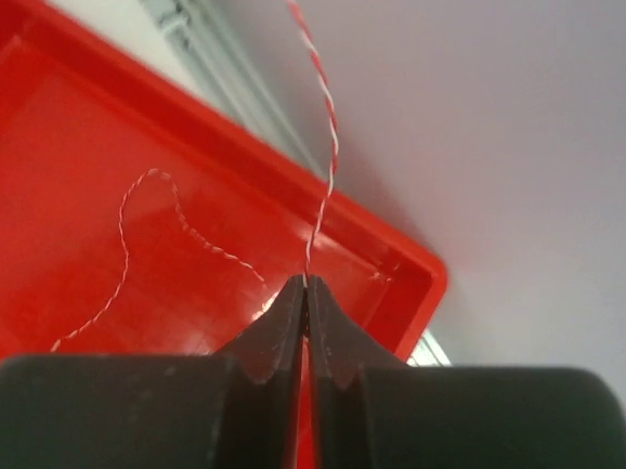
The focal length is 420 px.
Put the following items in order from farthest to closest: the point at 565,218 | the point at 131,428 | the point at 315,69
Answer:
the point at 315,69 > the point at 565,218 > the point at 131,428

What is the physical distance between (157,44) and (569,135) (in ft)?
1.222

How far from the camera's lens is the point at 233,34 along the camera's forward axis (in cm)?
43.3

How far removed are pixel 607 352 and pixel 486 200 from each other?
10.7 cm

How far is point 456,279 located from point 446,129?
0.138 meters

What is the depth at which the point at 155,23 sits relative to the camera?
415mm

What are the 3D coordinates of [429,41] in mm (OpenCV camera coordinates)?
(59, -98, 217)

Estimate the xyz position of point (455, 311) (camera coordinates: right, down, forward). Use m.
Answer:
(0.124, 0.067, 0.369)

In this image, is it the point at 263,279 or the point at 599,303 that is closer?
the point at 599,303

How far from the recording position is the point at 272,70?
0.406 metres

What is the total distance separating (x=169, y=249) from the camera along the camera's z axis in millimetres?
370

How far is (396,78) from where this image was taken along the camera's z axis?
0.842 feet

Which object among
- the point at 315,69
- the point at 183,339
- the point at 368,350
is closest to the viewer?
the point at 368,350

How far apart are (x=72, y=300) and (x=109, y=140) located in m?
0.143

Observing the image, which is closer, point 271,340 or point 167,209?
point 271,340

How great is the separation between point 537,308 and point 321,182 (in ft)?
0.568

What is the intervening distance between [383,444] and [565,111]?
18.6cm

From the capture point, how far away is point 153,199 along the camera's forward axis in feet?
1.223

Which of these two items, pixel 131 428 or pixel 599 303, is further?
pixel 599 303

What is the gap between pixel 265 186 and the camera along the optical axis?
36.9 cm

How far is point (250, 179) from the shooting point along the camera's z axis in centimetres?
37.2

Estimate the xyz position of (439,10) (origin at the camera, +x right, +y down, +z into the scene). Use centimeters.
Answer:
(5.9, -10.6, 20.1)

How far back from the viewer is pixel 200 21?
44.2 centimetres
